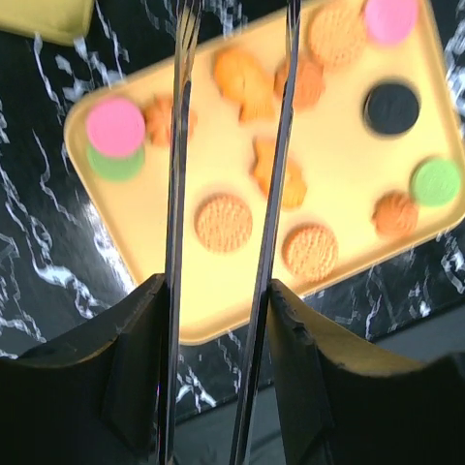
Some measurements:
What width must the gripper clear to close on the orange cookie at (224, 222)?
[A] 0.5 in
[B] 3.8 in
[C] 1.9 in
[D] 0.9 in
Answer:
C
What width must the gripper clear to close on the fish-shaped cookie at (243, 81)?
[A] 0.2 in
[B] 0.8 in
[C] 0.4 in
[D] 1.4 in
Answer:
D
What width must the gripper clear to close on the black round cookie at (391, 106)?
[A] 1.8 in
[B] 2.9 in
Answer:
A
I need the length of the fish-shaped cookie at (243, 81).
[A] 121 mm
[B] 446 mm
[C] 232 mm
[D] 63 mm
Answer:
D
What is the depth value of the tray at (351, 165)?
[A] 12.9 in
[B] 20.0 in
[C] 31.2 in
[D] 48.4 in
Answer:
A
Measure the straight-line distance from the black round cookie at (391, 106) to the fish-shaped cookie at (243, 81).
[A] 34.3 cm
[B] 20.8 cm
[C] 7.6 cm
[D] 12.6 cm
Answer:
D
